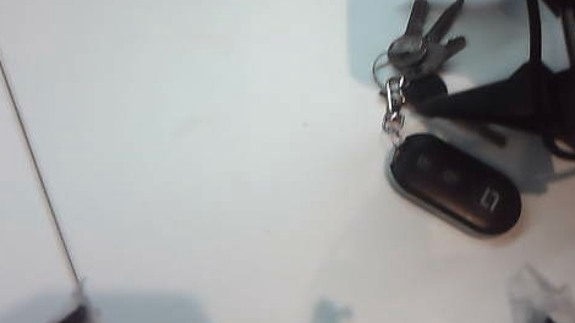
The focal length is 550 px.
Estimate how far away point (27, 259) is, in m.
0.243
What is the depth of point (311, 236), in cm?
26.5
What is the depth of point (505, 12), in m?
0.340
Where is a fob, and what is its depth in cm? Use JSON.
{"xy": [453, 185], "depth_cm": 26.9}
